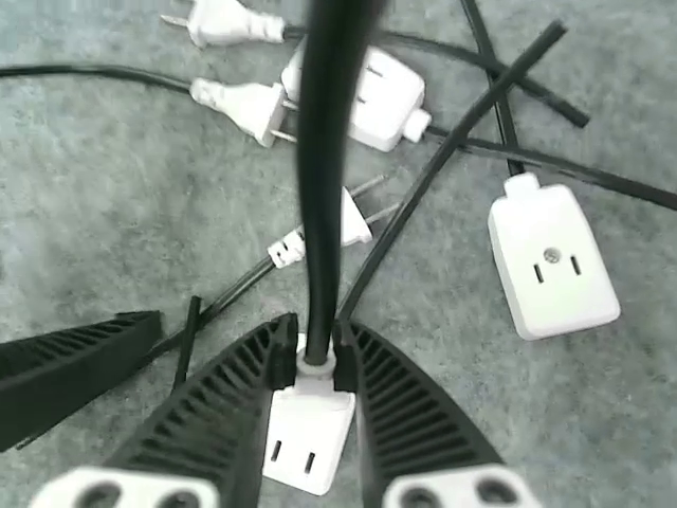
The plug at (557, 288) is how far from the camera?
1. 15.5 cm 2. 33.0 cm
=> 1
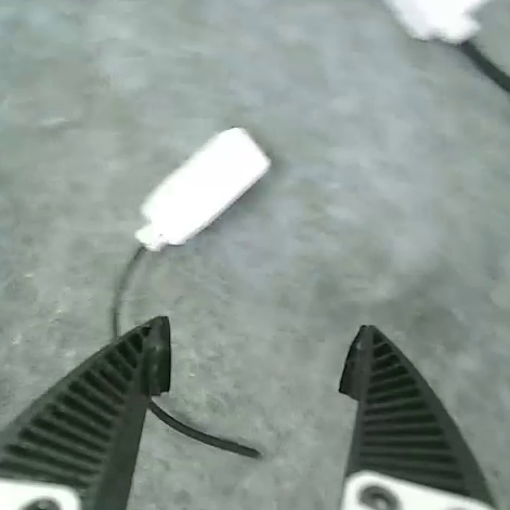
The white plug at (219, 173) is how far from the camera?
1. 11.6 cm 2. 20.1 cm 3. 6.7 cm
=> 2
